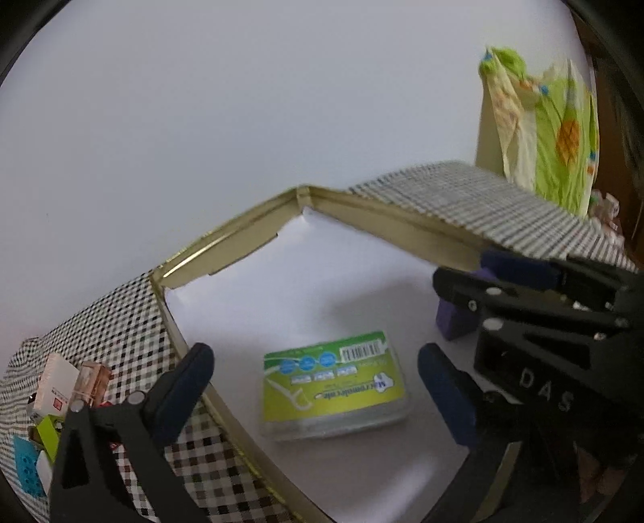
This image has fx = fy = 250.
Prompt: Which has the lower depth value, the spot at (263,120) or the spot at (437,114)?
Response: the spot at (263,120)

Prompt: Give me the direct distance from the spot at (213,225) to the spot at (196,287). A rough figure will do. Say it as you would aloud.
Response: one hundred thirty-seven millimetres

Prompt: Give the range difference of the spot at (213,225) relative to the spot at (196,287). A rough figure will do. Say it as you would aloud.
Response: one hundred two millimetres

Prompt: How far back from the lens is the spot at (252,162)? A rough figure will do. Say it as you would aloud.
Response: three hundred twenty-one millimetres

Prompt: the depth at the spot at (371,265)? A rough figure will do. Say it as you would aloud.
Response: two hundred thirty-two millimetres

Prompt: Please give distance of the spot at (439,124) from the spot at (437,114). A rough figure will do. Say it as you would aloud.
Response: twenty-three millimetres

